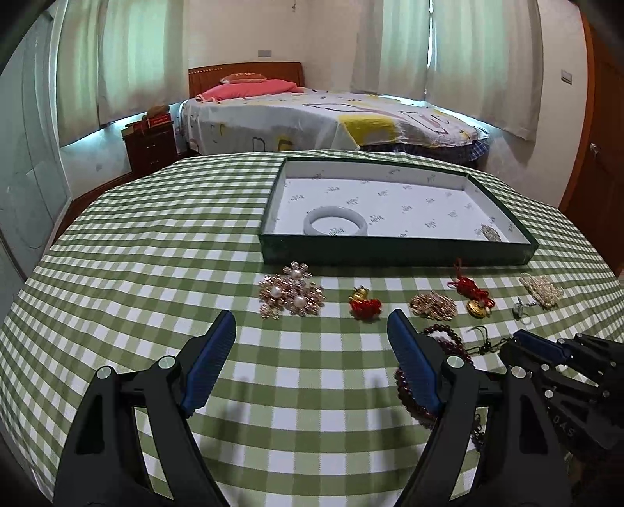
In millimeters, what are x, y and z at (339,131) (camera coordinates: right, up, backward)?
(68, 299, -546)

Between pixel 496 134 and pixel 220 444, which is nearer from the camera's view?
pixel 220 444

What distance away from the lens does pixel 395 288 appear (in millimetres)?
201

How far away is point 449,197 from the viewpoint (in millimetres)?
346

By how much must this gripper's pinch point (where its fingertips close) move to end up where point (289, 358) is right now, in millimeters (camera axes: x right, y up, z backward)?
(-15, -38, -21)

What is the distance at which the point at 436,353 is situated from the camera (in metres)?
0.077

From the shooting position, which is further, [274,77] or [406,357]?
[274,77]

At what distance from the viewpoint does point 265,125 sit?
765mm

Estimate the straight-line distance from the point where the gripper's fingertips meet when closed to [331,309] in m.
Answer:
0.057

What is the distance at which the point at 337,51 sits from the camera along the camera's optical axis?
1.859m

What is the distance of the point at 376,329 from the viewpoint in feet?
0.555

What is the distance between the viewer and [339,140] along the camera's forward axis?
0.559 metres

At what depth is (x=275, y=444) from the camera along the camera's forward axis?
10.4cm

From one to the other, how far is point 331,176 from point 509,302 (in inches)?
12.20

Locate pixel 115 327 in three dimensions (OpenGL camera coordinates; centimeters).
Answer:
(-17.5, -6.7, -15.2)

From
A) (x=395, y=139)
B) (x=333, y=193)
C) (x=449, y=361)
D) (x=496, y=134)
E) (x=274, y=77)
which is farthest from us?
(x=274, y=77)

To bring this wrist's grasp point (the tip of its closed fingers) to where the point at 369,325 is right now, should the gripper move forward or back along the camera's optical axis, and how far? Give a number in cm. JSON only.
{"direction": "forward", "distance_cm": 4.2}

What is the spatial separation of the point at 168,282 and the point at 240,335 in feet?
0.318

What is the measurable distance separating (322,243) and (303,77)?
3.049 m

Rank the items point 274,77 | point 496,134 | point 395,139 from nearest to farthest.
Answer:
point 395,139 → point 496,134 → point 274,77

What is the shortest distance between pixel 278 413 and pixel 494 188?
56.7cm

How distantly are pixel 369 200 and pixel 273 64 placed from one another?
9.020 ft

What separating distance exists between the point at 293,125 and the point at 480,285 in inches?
26.02

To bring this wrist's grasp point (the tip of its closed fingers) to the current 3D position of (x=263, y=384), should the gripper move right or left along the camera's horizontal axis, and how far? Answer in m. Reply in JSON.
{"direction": "left", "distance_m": 0.031}

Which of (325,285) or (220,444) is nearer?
(220,444)

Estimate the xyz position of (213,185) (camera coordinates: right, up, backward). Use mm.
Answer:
(-163, 109, -364)

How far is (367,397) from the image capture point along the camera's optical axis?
0.129 metres
